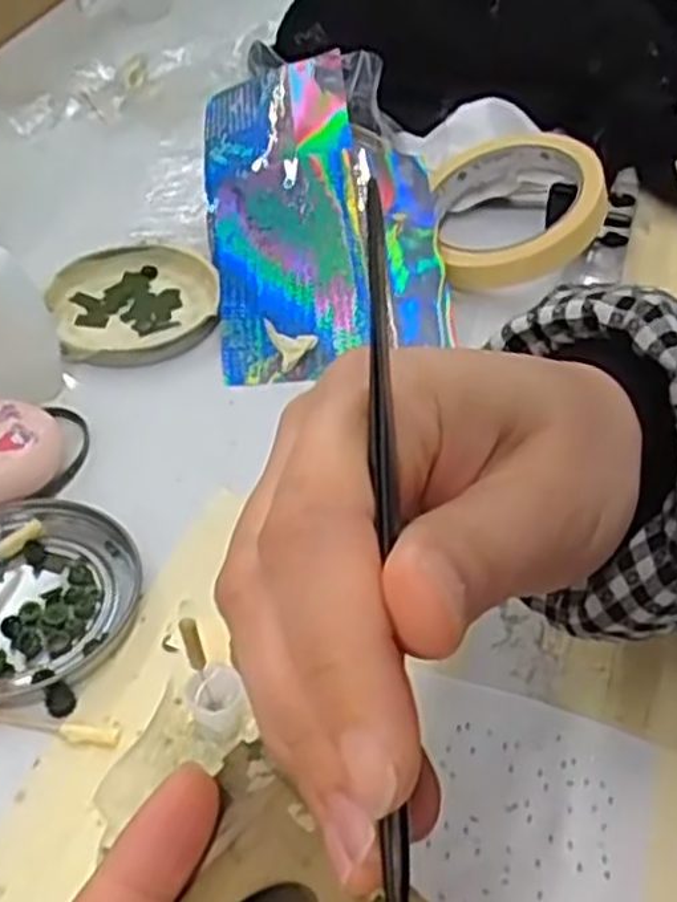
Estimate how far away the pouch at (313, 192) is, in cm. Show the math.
Opposite edges: (284, 64), (318, 376)
True size ≈ 14.8 cm
Size in the image = √((318 - 284)² + (376 - 64)²) = 314 px
Focal length ≈ 940 px
Distance = focal length × true size / size in the image = 940 × 14.8 / 314 = 44.3 cm
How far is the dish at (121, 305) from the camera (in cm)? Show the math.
Opposite edges: (44, 301), (219, 301)
True size ≈ 8.1 cm
Size in the image = 219 - 44 = 175 px
Distance = focal length × true size / size in the image = 940 × 8.1 / 175 = 43.5 cm
